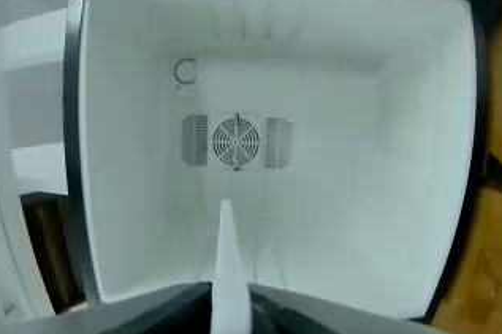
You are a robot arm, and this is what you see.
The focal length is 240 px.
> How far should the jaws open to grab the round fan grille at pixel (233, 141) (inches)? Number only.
3.3
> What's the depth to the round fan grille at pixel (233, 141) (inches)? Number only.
16.6
